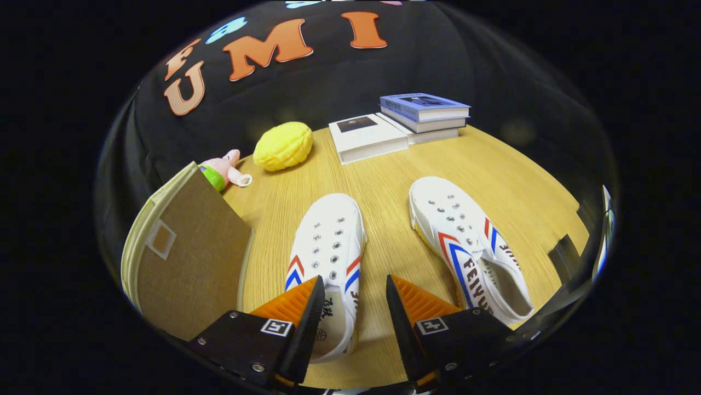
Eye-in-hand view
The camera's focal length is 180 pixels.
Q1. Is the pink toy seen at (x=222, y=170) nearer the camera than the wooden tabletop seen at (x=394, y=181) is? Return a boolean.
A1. false

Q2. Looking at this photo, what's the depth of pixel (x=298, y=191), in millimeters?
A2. 342 mm

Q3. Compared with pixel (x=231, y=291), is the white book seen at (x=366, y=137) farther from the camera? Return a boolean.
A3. true

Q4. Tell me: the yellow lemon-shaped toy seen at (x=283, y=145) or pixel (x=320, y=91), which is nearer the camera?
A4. the yellow lemon-shaped toy seen at (x=283, y=145)

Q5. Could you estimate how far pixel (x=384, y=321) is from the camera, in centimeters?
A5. 14.6 cm

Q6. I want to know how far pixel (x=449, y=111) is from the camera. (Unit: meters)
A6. 0.328 m

